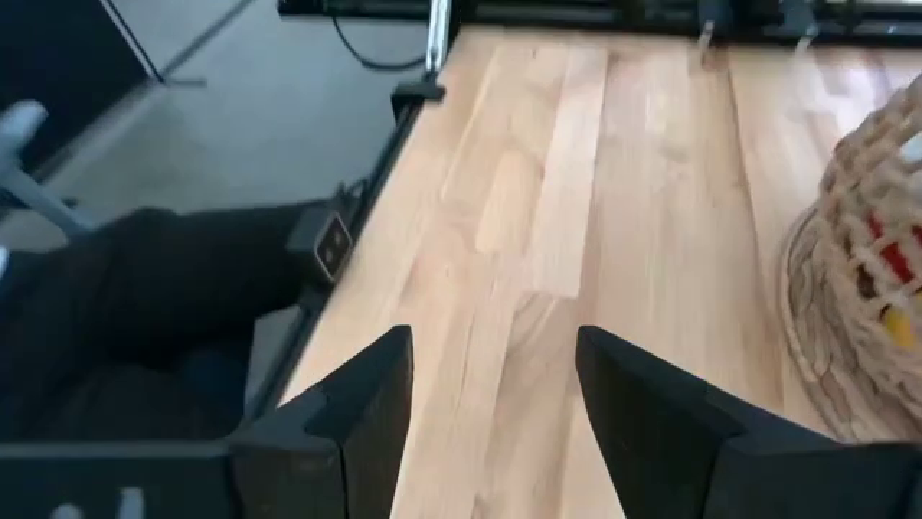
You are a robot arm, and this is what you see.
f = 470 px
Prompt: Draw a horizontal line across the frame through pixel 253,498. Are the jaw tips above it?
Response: yes

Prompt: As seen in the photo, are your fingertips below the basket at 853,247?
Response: yes

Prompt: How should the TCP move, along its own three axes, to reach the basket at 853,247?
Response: 21.1cm to the right, then 2.8cm down, then 15.2cm forward

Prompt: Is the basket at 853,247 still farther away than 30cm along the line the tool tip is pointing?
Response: no

